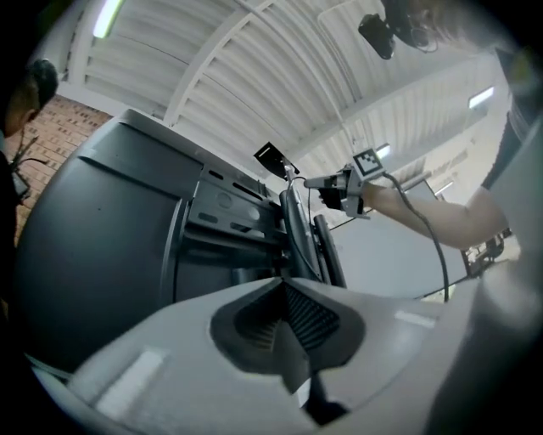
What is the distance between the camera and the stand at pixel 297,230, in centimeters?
Approx. 27.0 cm
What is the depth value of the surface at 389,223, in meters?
Approx. 0.870 m
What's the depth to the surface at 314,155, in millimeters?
Approx. 1708 mm
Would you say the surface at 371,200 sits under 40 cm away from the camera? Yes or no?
Yes
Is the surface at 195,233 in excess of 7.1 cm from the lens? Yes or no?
Yes
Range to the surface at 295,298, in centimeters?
Approx. 8.7 cm
